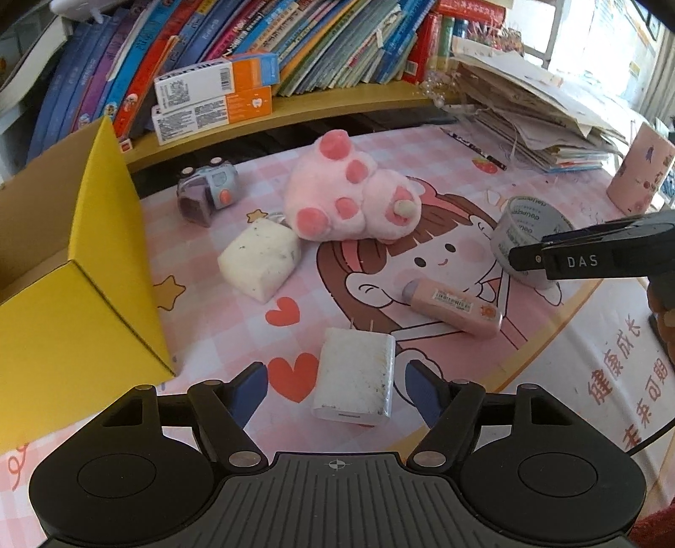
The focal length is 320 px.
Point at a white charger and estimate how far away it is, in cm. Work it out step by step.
Position in the image: (355, 377)
Edge pixels: (318, 372), (393, 381)
Apparent span = sqrt((393 - 318)**2 + (381 - 372)**2) = 76 px
Actual span ~ 4.2 cm
Distance from the camera = focal length * actual span / apparent span = 320 * 4.2 / 76 = 17.7 cm
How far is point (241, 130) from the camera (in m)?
0.332
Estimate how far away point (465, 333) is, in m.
0.217
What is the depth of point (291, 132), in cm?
47.3
